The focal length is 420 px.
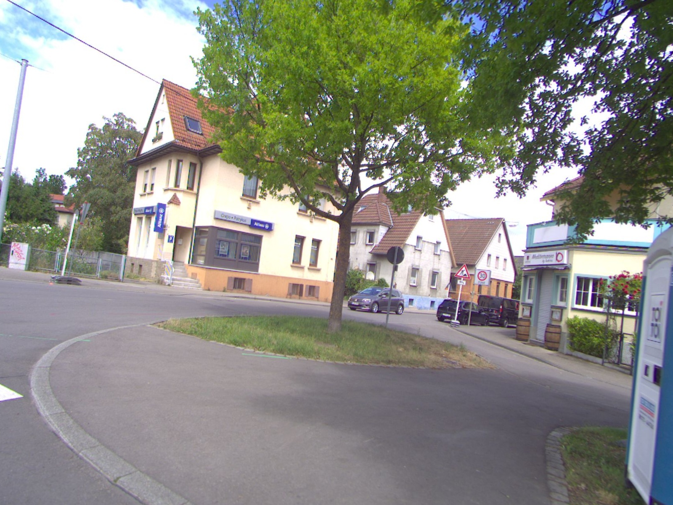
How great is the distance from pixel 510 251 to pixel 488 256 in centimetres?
513

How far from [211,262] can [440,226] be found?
73.5 feet

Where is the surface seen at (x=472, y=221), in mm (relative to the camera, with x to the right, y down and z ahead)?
(15493, -3359, 48208)

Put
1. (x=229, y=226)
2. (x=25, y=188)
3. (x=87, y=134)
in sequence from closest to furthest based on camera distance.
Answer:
(x=229, y=226) < (x=87, y=134) < (x=25, y=188)

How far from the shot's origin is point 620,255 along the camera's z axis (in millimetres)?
15485

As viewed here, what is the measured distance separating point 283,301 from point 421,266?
53.6 feet

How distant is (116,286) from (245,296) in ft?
22.4

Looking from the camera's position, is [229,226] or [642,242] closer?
[642,242]

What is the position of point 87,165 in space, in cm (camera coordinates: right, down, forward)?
(-2820, -946, 4628)

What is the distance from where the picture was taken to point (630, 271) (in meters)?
15.3

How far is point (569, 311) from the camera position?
52.5 feet

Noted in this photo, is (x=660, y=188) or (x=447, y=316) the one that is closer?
(x=660, y=188)

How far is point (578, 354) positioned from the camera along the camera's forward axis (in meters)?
15.3

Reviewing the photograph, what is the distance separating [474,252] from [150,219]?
31.5 metres

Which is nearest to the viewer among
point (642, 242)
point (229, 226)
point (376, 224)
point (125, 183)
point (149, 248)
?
point (642, 242)

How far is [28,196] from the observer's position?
199 ft

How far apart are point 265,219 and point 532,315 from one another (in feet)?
49.4

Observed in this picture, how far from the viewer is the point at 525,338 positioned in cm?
1798

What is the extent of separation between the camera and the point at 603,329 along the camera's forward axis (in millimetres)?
14356

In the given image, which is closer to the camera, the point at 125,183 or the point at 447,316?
the point at 447,316

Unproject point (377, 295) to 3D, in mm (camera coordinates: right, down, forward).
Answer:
(2413, 2478, 24737)

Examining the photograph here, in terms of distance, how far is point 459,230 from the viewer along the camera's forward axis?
4808cm

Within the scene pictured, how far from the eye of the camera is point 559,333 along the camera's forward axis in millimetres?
16046
